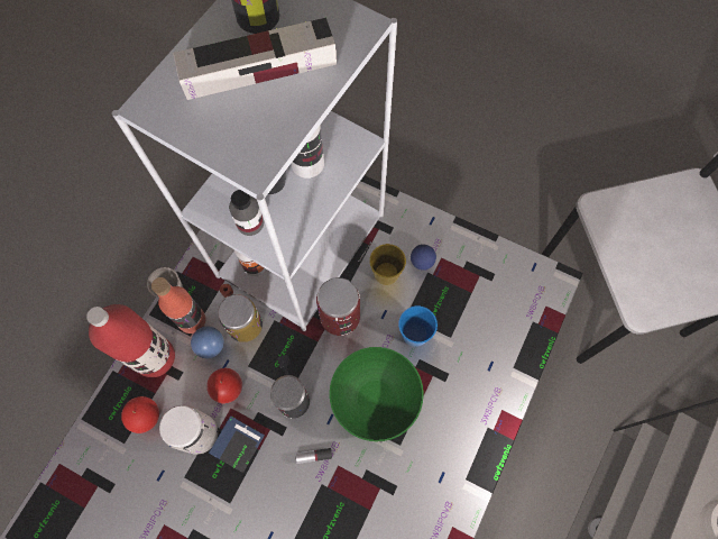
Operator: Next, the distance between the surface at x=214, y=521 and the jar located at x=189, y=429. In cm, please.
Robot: Approximately 21.6 cm.
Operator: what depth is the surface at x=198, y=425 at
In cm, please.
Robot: Depth: 113.9 cm.
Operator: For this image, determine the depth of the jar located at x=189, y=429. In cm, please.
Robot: Depth: 113.7 cm.
